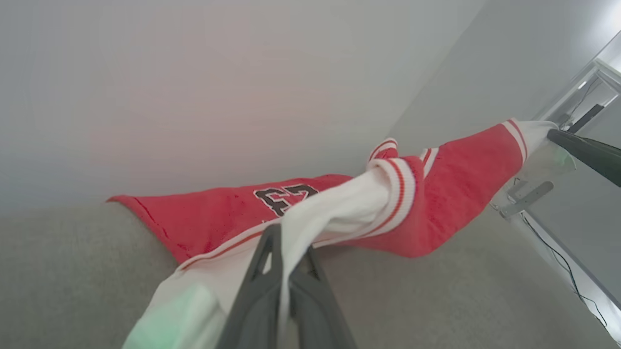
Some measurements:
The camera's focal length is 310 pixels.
Which has more distance from the camera: the spot at (71, 256) or the pale wall at (140, 60)? the pale wall at (140, 60)
Let me check the distance from the pale wall at (140, 60) to the spot at (498, 326). I need it in cm. 49.9 cm
Give the depth of the spot at (129, 277) relative to the camera. I need it in cm. 22.0 cm
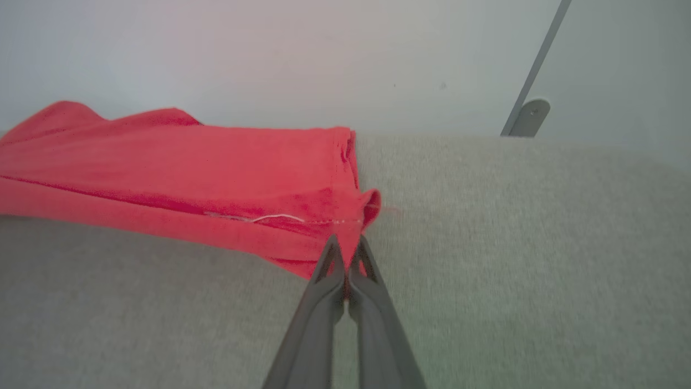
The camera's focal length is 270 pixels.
Which has more distance from the camera: the pale wall at (321, 55) or the garment at (183, 172)? the pale wall
Let me check the distance from the spot at (127, 274) to the garment at (183, 172). I need it in cm. 8.5 cm
Give the depth of the spot at (181, 253) relative to the camera. I need it in cm. 20.1 cm
